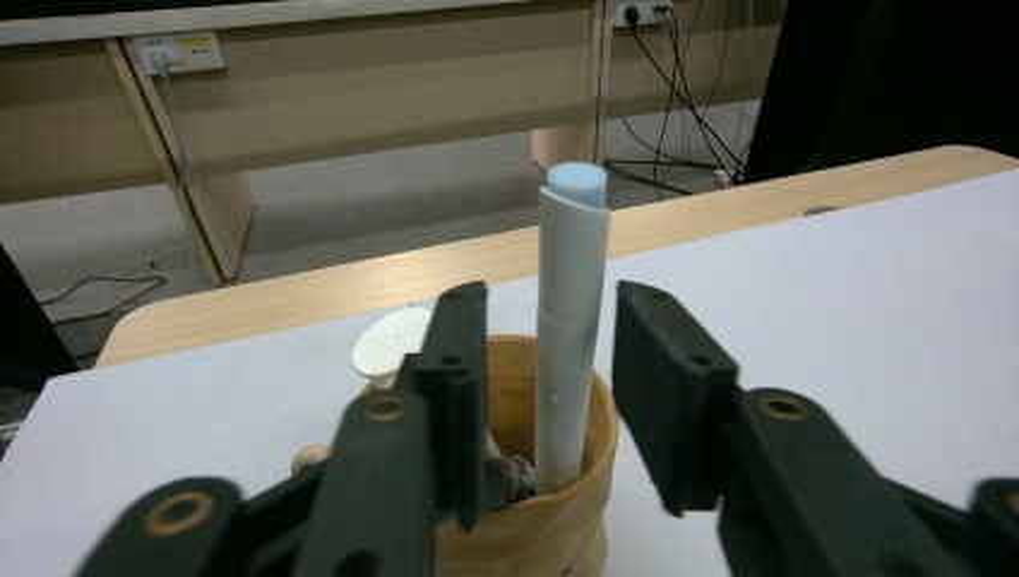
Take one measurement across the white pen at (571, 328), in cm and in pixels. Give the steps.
Physical size ~ 1.1 cm
Edge pixels: (540, 326), (597, 330)
Size in the image = sqrt((597 - 540)**2 + (330 - 326)**2) = 57 px
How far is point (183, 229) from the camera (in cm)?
192.6
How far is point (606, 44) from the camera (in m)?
1.454
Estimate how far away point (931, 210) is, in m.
0.389
